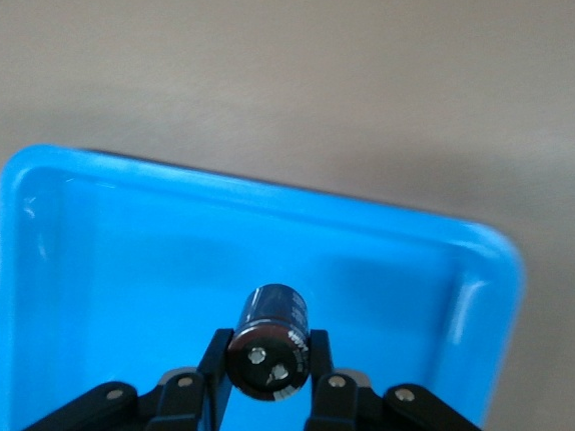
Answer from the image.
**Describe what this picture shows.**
A black gripper holds a dark cylindrical part with two metal terminals over a shallow blue tray on a plain surface.

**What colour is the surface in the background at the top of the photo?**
Greyish beige

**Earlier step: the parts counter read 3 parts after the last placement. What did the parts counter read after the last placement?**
It read 3 parts.

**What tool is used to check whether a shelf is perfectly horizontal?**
A spirit level

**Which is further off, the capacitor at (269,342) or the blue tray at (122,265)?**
blue tray

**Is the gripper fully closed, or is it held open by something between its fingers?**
Held open around an object

